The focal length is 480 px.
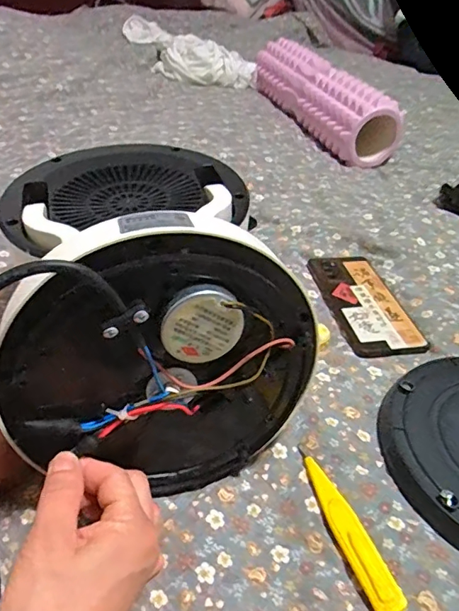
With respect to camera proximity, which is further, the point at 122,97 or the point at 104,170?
the point at 122,97

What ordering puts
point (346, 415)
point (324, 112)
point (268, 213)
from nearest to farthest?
point (346, 415) < point (268, 213) < point (324, 112)

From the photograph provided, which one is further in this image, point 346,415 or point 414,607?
point 346,415

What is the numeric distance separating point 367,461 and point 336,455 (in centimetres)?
2.3

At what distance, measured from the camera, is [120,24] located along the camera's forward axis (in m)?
1.298

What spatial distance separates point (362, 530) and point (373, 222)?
45.0cm

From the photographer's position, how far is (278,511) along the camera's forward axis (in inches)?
13.64

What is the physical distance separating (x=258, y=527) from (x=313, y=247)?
35.7 cm

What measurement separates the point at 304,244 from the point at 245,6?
176.8 centimetres

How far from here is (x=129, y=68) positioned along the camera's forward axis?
1.094 m

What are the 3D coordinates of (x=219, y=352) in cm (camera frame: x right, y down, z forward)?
(-0.6, 2.8, 28.7)

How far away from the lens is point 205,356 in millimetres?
286

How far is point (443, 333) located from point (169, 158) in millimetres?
322

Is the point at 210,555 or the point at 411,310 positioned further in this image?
the point at 411,310

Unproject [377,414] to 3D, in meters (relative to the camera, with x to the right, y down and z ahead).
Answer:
(0.123, 0.090, 0.395)

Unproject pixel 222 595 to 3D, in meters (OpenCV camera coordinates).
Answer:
(-0.005, 0.182, 0.299)

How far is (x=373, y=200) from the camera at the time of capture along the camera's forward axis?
2.274 ft

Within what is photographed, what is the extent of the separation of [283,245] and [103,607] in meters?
0.453

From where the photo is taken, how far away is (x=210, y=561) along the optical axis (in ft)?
1.028

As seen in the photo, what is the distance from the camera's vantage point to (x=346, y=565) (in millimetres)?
308

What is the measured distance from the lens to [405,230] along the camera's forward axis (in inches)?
24.27

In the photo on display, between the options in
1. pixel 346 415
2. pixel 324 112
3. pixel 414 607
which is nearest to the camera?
pixel 414 607

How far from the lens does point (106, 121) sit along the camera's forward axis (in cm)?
85.8
